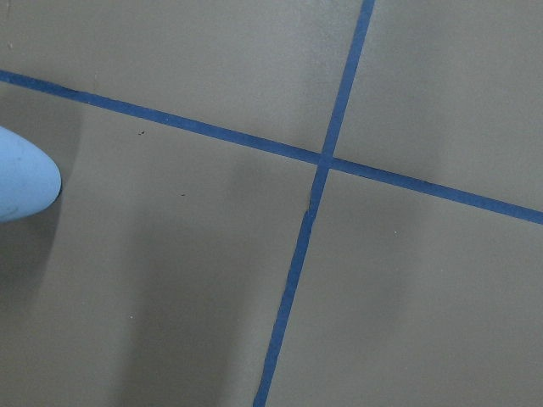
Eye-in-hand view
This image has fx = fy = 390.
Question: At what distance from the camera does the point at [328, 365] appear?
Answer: 328 millimeters

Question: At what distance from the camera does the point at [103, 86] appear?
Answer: 344 millimeters

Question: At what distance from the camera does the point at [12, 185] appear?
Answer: 257 millimeters

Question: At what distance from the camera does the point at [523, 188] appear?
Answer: 331 millimeters

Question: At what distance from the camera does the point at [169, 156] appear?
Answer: 339 millimeters

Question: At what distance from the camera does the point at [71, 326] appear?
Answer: 334 millimeters

